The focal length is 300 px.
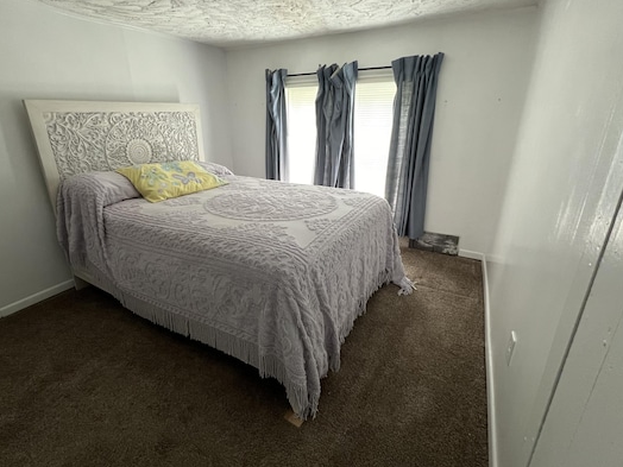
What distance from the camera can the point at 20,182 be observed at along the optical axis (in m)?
1.94

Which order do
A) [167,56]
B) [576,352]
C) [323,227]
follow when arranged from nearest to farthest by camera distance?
[576,352] → [323,227] → [167,56]

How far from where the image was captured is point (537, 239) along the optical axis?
1231 millimetres

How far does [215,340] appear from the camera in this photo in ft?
5.27

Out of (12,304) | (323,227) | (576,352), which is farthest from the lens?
(12,304)

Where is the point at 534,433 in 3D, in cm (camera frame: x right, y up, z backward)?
(57, -52, -86)

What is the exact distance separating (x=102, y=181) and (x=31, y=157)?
1.76 feet

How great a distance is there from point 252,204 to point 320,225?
23.0 inches

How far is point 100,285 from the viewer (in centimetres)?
213

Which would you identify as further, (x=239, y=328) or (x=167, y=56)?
(x=167, y=56)

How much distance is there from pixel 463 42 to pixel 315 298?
260cm

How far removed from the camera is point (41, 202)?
6.79 ft

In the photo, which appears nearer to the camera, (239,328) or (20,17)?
(239,328)

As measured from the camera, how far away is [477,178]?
2.90 m

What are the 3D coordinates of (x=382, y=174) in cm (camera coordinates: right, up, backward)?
(74, 65, -330)

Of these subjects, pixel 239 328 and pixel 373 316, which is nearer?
pixel 239 328

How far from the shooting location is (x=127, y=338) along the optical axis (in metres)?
1.84

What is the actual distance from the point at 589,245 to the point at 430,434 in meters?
1.08

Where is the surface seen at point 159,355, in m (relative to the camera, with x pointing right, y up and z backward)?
(-0.90, -0.72, -1.72)

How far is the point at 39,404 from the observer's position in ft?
4.54

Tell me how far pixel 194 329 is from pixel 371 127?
2586 mm

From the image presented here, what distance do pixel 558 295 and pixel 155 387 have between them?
5.68 feet

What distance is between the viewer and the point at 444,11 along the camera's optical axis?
2418mm
